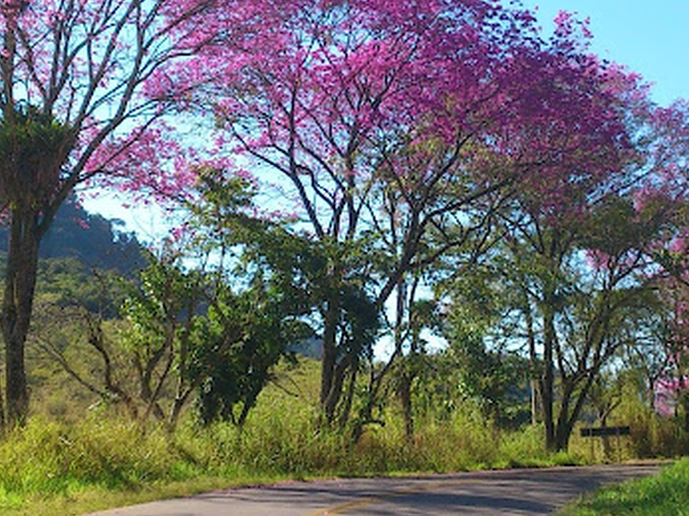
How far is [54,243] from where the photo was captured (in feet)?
208

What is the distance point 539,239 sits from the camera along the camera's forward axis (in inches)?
1572

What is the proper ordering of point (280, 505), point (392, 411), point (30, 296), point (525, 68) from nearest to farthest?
point (280, 505)
point (30, 296)
point (525, 68)
point (392, 411)

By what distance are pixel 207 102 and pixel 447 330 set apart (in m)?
12.0

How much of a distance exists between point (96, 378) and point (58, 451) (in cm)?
2251

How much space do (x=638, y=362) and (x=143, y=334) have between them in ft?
68.0

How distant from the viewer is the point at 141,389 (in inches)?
1099

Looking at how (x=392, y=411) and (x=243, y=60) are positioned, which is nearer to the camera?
(x=243, y=60)

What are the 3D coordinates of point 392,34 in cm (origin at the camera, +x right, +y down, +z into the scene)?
(110, -516, 2767)

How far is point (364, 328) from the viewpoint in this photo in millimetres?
29437

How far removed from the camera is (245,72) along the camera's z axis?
2714cm

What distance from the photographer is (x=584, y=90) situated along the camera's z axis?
28470 millimetres

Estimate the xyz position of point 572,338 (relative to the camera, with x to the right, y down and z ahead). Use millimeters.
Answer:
(7514, 2646, 39524)

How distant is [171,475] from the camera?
21787 millimetres

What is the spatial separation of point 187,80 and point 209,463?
770cm

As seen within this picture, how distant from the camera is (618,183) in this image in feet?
121

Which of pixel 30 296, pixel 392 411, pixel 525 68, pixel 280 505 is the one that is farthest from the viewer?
pixel 392 411

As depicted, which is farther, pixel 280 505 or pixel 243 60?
pixel 243 60

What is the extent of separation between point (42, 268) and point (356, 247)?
24.0 metres

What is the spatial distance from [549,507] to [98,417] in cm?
856

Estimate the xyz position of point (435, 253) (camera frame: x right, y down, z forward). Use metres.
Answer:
(2.54, -0.14, 33.39)

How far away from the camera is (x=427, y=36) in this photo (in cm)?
2742
